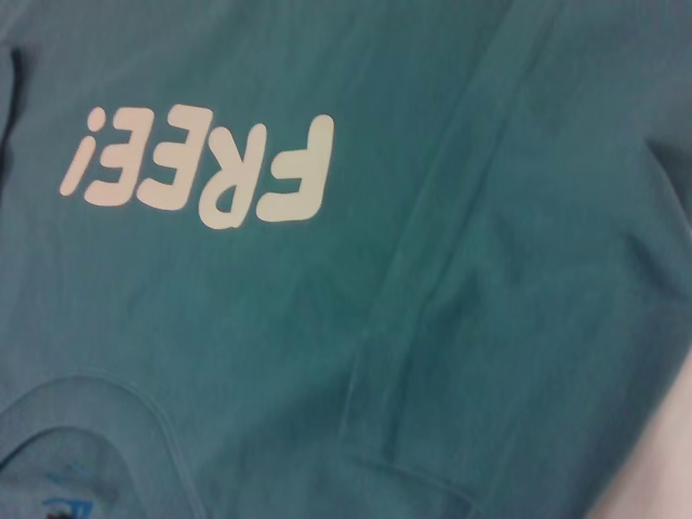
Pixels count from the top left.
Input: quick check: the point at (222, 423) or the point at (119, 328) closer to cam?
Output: The point at (222, 423) is closer.
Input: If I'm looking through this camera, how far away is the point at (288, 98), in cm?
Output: Around 30.1 cm.
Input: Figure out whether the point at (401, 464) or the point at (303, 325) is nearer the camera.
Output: That would be the point at (401, 464).
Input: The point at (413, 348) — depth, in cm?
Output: Roughly 23.5 cm.
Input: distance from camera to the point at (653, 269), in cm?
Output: It's roughly 20.3 cm from the lens.
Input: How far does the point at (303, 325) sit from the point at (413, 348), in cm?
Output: Just about 5.1 cm.
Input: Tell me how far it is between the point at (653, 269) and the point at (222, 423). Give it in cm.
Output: ~17.3 cm
